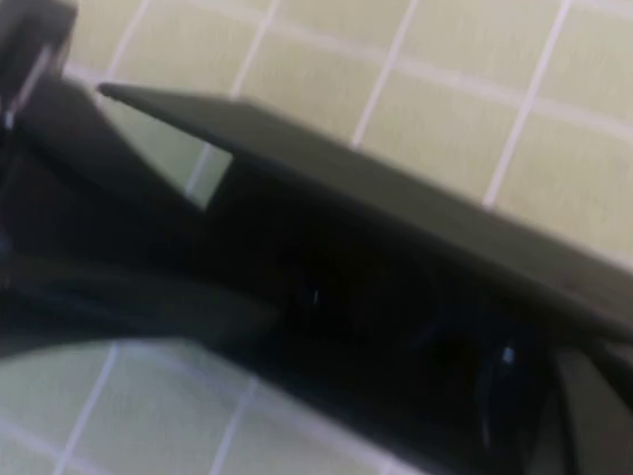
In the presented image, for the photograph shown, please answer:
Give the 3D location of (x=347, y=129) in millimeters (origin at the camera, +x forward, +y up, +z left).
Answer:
(252, 39, -11)

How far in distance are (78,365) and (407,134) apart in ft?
0.455

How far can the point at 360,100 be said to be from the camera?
25.3 cm

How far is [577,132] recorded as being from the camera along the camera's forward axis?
22.8 centimetres

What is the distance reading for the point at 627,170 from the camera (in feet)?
0.727

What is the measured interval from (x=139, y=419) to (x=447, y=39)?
16.8cm

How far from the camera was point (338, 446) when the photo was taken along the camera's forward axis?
8.21 inches

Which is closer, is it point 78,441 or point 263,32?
point 78,441

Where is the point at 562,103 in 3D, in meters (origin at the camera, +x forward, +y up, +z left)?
(0.231, 0.044, -0.081)

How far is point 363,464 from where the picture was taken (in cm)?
20.6

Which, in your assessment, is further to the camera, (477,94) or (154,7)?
(154,7)

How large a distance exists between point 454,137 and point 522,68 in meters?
0.033

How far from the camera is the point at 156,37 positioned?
28.8cm

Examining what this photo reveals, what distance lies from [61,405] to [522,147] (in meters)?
0.177

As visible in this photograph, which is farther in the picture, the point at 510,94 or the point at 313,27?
the point at 313,27

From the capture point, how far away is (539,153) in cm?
22.8

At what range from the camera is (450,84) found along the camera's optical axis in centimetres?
24.1
